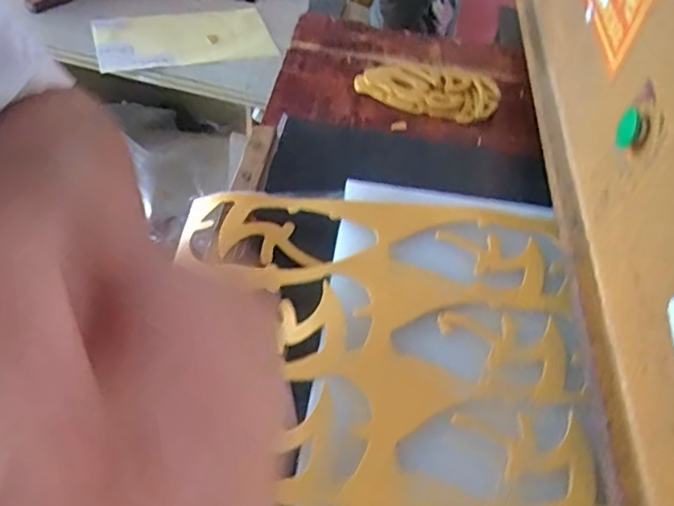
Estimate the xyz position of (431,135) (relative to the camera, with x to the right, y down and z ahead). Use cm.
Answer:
(14.7, -18.3, 89.8)

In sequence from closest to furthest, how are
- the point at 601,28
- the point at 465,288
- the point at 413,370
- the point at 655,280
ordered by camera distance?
the point at 655,280 → the point at 413,370 → the point at 465,288 → the point at 601,28

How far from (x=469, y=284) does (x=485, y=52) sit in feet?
2.023

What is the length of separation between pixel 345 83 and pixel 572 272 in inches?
20.02

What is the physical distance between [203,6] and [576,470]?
127.5 centimetres

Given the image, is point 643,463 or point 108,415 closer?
point 108,415

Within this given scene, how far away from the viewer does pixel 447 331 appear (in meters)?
0.610

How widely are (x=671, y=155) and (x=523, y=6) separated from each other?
2.125ft

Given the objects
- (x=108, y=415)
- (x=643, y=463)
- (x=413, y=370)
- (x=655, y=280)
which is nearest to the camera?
(x=108, y=415)

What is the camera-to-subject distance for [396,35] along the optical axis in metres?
1.040

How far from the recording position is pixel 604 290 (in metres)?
0.584

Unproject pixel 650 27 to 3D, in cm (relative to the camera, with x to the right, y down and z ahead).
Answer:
(32.4, -23.3, 58.7)

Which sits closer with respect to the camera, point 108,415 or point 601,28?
point 108,415

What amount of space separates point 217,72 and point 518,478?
989 millimetres

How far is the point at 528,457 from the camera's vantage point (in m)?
0.520

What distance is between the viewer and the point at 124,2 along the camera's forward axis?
52.52 inches

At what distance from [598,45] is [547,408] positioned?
48.3 centimetres

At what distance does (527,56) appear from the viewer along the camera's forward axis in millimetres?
916

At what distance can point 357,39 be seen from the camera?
3.457ft

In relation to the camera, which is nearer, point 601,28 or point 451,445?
point 451,445

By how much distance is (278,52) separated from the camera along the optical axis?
125.8 centimetres

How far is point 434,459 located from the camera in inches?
20.29

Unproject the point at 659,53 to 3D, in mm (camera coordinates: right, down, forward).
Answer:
(338, -209, 594)
